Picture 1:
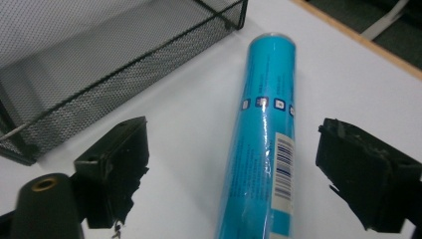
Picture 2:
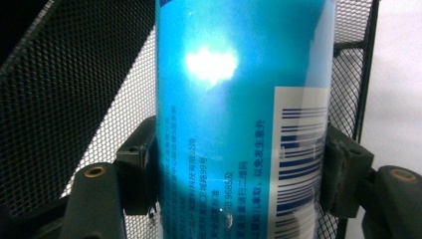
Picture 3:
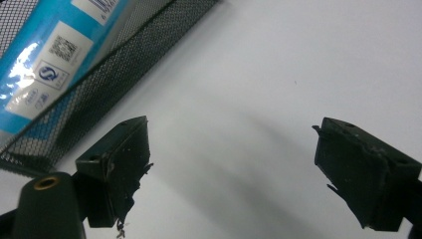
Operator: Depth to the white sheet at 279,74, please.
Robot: 23.0 centimeters
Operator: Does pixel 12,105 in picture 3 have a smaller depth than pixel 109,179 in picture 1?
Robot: no
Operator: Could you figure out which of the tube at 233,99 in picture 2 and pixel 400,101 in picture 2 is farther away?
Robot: pixel 400,101 in picture 2
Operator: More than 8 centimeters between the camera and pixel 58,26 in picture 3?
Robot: yes
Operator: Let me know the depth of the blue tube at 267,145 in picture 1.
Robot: 17.5 centimeters
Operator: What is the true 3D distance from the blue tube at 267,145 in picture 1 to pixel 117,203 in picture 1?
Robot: 13.0 centimeters
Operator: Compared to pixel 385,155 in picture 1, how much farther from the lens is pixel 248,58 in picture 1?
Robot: 17.5 centimeters
